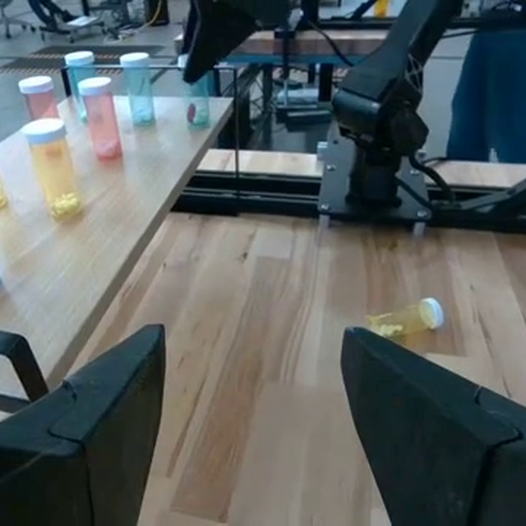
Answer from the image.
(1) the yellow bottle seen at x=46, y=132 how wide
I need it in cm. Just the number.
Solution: 2.4
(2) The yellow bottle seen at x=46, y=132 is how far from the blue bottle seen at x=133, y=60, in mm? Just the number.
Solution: 164
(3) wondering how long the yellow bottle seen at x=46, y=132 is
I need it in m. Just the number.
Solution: 0.064
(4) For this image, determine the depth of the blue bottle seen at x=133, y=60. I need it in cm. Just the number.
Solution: 41.6
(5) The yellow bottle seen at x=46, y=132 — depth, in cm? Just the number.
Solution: 28.9
